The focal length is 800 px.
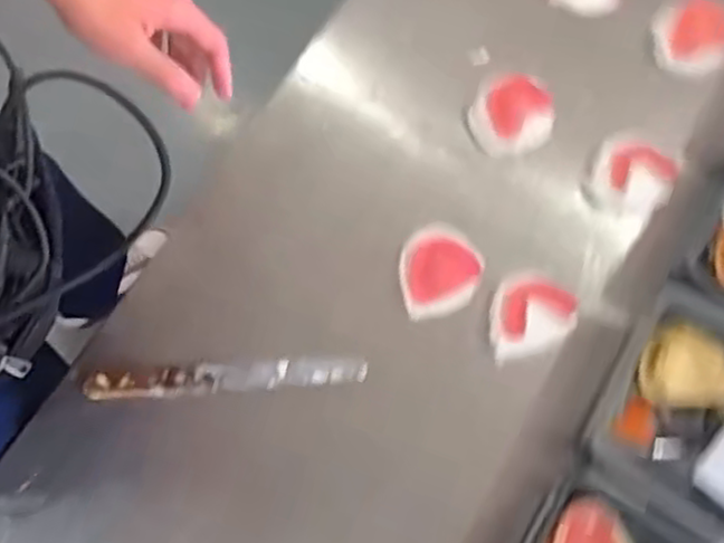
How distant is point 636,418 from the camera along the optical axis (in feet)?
2.337

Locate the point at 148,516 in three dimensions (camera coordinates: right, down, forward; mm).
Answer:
(-195, 224, 719)

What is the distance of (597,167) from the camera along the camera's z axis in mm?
758

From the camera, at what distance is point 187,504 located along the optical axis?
732mm

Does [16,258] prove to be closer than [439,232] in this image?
Yes

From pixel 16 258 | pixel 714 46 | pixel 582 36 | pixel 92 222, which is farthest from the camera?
pixel 92 222

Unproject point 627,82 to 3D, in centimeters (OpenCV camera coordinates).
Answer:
(29.1, -20.8, 89.9)

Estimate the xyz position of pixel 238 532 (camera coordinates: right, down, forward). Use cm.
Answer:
(-11.2, 23.7, 72.2)

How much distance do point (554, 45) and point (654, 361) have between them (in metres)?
0.408

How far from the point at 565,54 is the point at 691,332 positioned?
1.266 feet

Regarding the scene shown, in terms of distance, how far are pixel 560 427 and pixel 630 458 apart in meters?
0.072

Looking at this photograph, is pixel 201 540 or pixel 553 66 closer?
pixel 201 540

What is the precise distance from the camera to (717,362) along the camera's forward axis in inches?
26.88

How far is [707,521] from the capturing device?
64.1cm

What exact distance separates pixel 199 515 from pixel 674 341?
44.4 centimetres

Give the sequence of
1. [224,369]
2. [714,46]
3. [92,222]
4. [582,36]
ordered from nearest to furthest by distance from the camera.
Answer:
[224,369]
[714,46]
[582,36]
[92,222]

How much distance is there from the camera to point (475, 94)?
776mm

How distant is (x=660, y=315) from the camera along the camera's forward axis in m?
0.697

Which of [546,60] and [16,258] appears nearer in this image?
[16,258]

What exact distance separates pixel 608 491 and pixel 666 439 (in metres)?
0.073

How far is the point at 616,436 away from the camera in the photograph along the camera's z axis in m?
0.714

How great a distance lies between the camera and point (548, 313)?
71.6 centimetres

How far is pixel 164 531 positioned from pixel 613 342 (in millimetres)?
440
